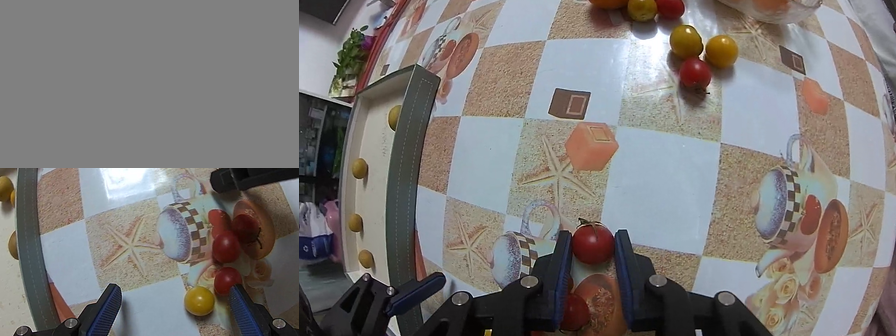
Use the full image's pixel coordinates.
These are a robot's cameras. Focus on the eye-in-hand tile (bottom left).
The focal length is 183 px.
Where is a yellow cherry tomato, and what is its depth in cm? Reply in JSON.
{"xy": [199, 300], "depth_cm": 11.8}
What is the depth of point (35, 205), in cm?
13.5
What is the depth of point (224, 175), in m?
0.123
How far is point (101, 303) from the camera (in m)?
0.085
